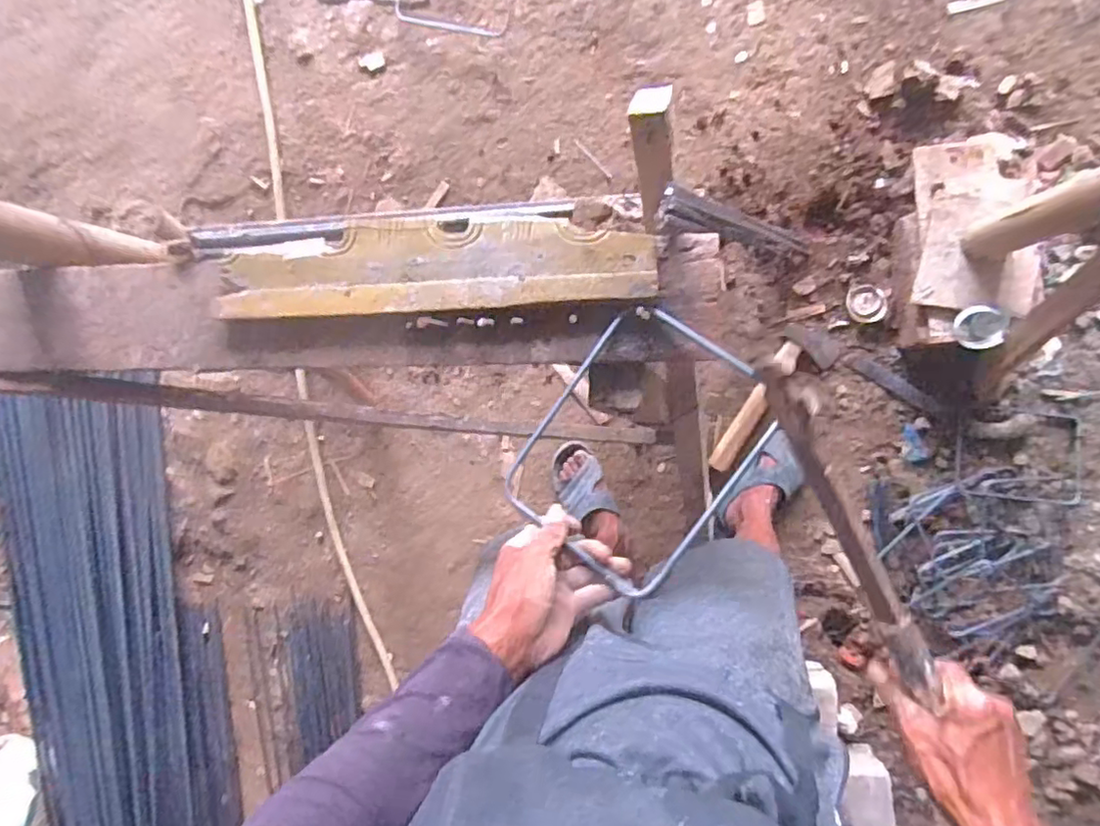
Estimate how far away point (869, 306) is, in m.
1.230
